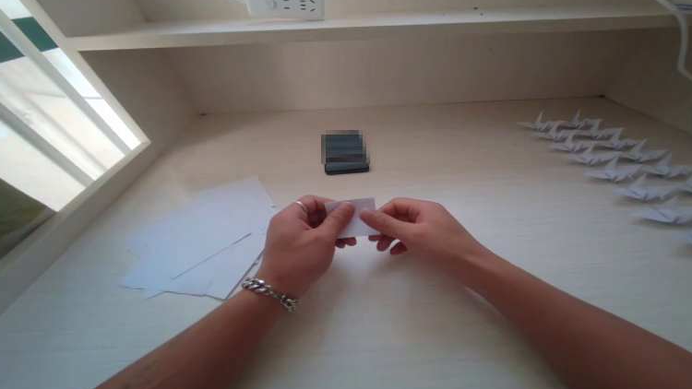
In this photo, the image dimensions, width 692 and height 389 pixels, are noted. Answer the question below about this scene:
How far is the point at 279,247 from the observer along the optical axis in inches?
10.10

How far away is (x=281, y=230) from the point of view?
26.4cm

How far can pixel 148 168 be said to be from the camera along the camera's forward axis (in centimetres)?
50.1

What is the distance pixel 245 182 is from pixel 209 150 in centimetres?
15.4

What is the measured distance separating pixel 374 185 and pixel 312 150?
0.160 m

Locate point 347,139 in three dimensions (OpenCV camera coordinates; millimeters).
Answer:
(3, -139, 535)

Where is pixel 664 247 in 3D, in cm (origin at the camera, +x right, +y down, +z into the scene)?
(36.6, 8.0, 32.8)

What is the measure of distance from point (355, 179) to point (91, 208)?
1.154 ft

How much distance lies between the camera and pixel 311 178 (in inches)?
18.00

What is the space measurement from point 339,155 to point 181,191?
25.2cm

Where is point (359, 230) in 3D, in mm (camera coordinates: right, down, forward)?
(14, 46, 296)

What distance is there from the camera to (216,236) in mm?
369

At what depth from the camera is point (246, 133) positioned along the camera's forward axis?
1.944 feet

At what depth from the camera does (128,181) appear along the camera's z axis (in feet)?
1.497

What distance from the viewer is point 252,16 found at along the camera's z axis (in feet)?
1.376

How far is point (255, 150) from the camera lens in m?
0.530

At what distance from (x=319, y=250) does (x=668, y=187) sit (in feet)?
1.578
